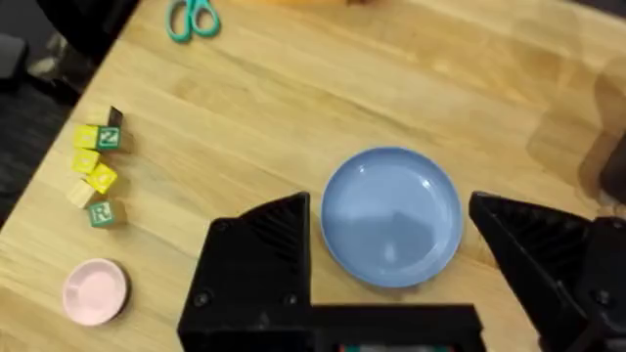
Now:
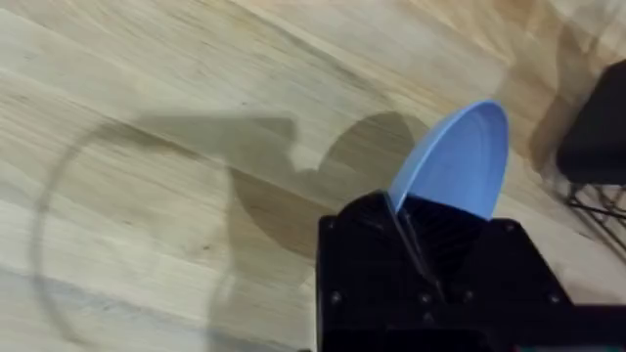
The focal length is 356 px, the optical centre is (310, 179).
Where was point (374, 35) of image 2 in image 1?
[419, 100]
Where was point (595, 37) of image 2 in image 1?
out of view
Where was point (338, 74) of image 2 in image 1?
[393, 129]
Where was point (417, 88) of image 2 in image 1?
[458, 134]
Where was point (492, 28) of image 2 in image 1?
[524, 85]
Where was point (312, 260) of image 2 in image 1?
hidden
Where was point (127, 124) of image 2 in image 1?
[252, 167]
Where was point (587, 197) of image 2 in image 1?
out of view
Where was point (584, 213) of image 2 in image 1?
out of view
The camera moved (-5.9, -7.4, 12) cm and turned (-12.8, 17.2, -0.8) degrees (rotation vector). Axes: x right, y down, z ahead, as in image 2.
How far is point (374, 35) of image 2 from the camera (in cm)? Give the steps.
In image 1: (419, 100)
Lens distortion: small
Corrected for the turn = (419, 100) rotated by (12.8, -17.2, 0.8) degrees = (314, 17)
Shift in x = 314 - 374 = -60 px
Pixels from centre = 314 - 310 = 4 px
Depth = (focal length * move right - pixels from centre * move ahead) / shift = (356 * (-5.9) - 4 * 12) / (-60) = (-2100.4 - 48) / (-60) = -2148.4 / (-60) = 35.8 cm
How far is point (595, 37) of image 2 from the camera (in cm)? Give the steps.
In image 1: out of view, so can't triangulate
Estimated depth ~ 44.4 cm
